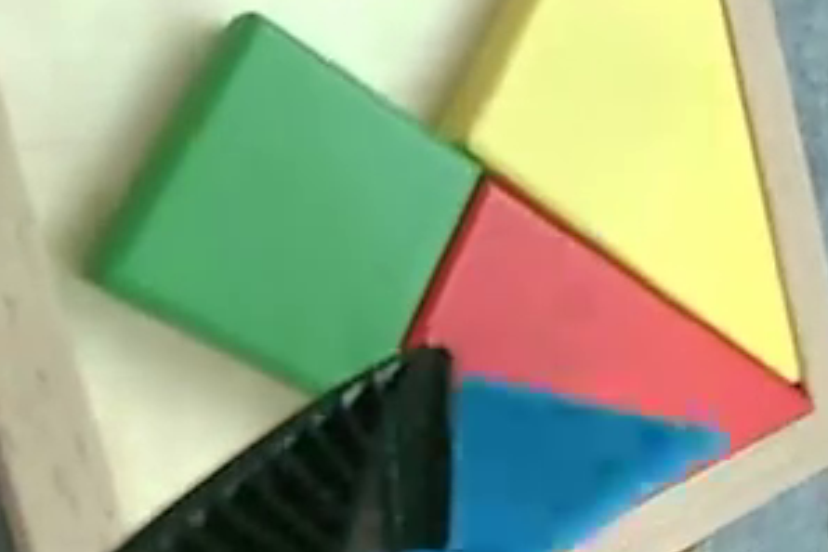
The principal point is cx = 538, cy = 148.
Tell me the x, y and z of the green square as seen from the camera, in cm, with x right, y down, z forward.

-2.8, 0.6, 14.3

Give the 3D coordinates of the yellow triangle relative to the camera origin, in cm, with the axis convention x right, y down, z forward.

1.8, -1.0, 17.8

